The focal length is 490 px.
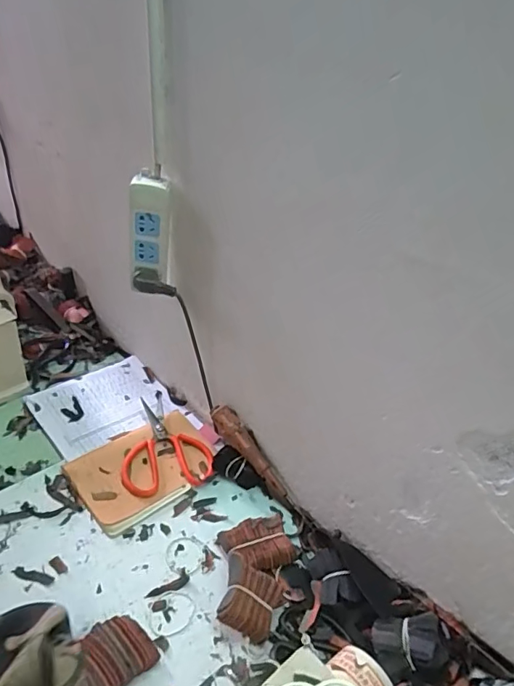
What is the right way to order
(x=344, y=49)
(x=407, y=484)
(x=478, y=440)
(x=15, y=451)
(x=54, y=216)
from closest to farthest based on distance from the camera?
(x=478, y=440)
(x=407, y=484)
(x=344, y=49)
(x=15, y=451)
(x=54, y=216)

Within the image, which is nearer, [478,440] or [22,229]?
[478,440]

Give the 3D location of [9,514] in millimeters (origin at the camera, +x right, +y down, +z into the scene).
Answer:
(-329, 228, 655)

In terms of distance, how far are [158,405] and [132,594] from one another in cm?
32.0

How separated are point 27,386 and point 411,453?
2.130ft

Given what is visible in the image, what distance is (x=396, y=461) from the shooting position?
0.544 metres

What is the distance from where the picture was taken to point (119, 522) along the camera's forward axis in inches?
26.15

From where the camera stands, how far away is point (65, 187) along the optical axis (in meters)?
1.017

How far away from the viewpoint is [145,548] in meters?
0.645

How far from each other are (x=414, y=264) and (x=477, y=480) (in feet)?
0.708

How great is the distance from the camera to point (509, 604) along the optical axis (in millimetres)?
494

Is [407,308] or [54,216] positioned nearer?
[407,308]

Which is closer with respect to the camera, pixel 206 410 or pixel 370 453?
pixel 370 453

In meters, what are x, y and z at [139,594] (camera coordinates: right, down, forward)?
(-0.142, 0.302, 0.594)

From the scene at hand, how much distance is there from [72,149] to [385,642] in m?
0.914

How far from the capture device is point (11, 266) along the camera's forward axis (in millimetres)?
1078

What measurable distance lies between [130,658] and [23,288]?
773 millimetres

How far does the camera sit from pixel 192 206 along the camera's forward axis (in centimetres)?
65.8

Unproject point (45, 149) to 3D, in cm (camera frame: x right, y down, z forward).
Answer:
(-39.6, -36.2, 92.6)

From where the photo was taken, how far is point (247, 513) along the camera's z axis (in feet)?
2.272

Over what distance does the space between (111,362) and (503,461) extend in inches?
27.37

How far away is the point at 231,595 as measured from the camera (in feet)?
1.866

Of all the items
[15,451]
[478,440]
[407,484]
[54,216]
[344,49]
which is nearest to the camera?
[478,440]
